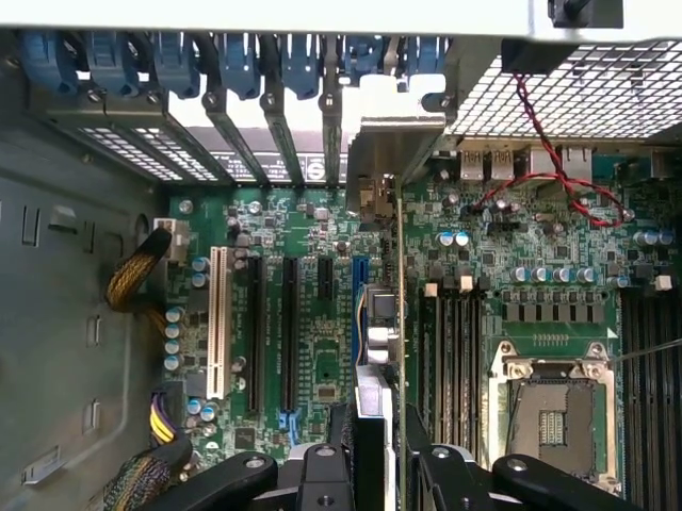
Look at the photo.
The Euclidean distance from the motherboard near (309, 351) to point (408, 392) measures 6 cm.
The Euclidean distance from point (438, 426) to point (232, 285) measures 15 cm.
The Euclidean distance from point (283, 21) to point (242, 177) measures 14 cm.
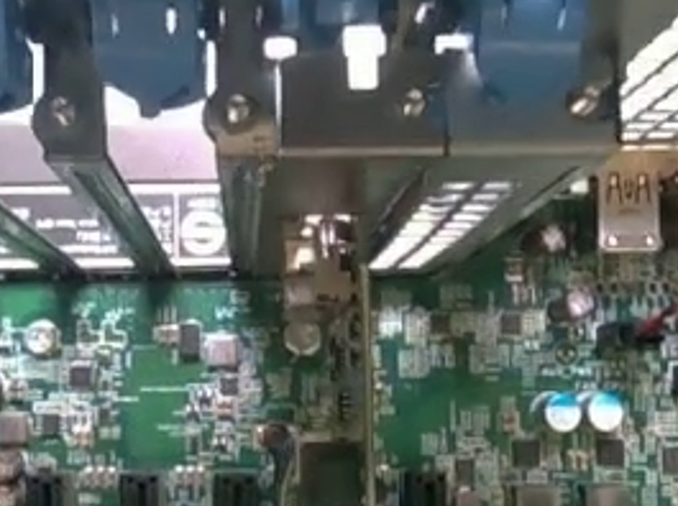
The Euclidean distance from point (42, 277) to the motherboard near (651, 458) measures 14 cm.
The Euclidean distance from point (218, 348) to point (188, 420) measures 2 cm.
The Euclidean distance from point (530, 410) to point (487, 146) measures 12 cm.
